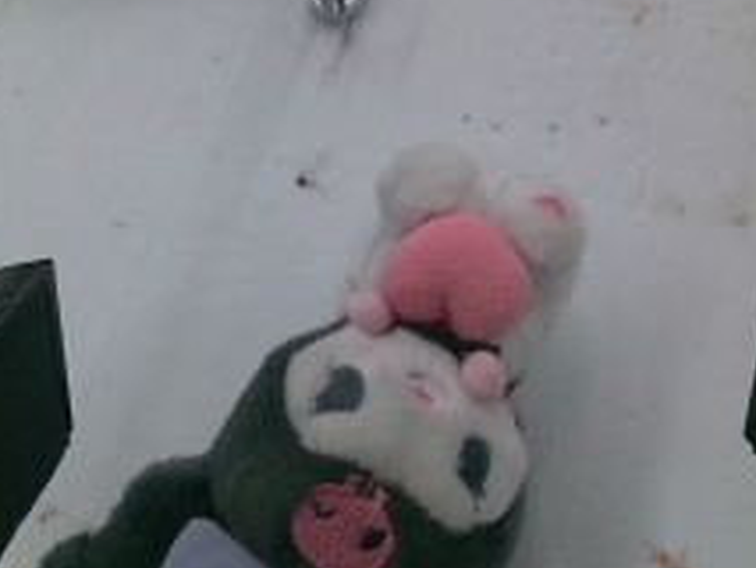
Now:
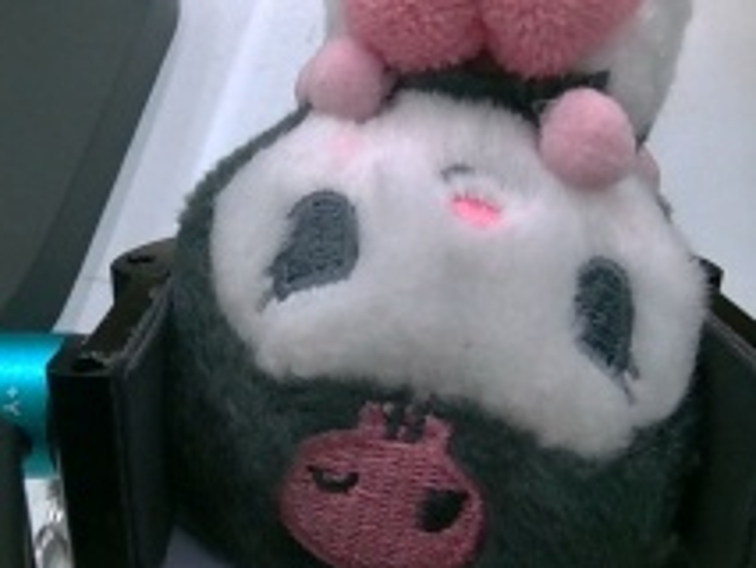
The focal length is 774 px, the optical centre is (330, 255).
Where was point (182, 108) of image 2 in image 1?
out of view
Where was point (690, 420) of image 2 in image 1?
on the gripper
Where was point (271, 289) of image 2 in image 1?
moved
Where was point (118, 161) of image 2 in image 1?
out of view
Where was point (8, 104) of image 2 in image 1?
out of view
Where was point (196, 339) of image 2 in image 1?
on the gripper
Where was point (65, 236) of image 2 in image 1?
out of view
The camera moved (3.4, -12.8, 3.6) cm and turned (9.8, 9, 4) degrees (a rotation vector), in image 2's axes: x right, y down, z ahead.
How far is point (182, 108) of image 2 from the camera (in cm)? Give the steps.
Match in image 1: out of view, so can't triangulate
Estimated depth ≈ 33.6 cm
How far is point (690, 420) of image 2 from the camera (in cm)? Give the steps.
Match in image 1: it moves with the camera, so can't triangulate
Estimated depth ≈ 6.9 cm
